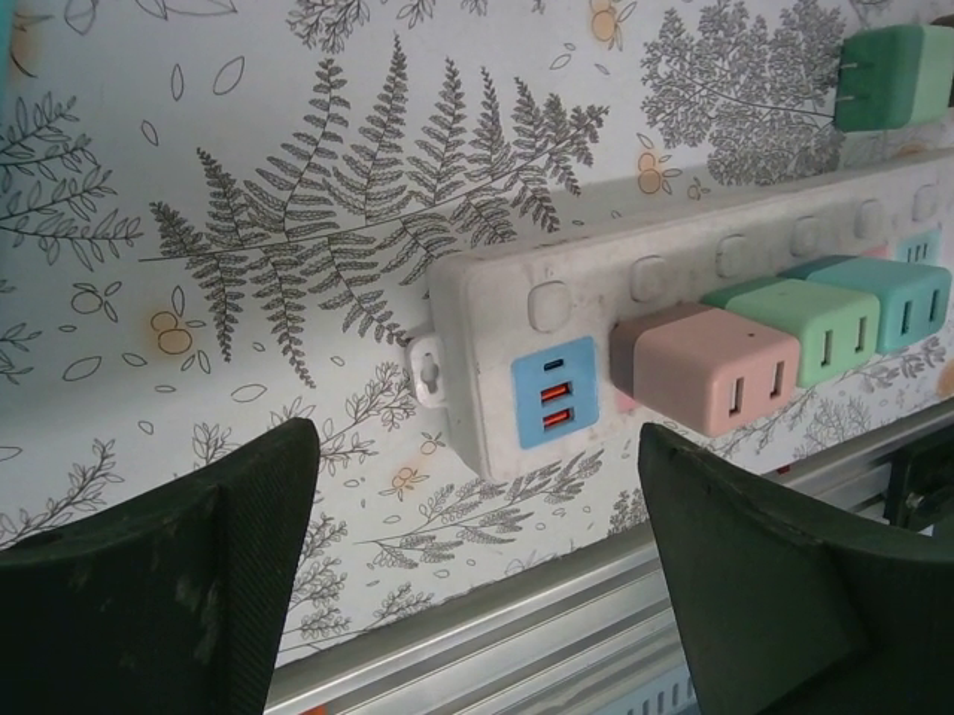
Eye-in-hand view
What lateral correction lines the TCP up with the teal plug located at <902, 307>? Right 148 mm
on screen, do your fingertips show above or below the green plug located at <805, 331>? Below
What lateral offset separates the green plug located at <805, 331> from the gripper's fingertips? Right 104 mm
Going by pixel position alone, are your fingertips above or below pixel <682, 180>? Below
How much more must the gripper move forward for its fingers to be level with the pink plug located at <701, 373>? About 26 mm
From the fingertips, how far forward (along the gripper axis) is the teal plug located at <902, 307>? About 64 mm
